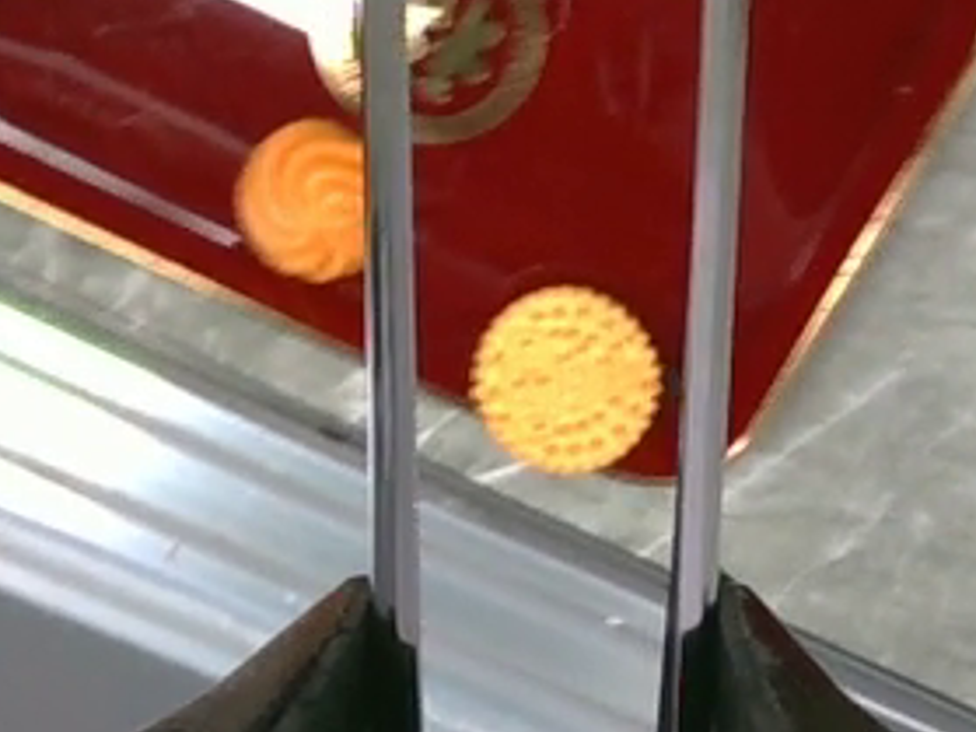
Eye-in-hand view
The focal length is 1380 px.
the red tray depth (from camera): 33.9 cm
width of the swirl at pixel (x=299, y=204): 3.3 cm
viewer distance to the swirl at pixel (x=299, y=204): 34.8 cm
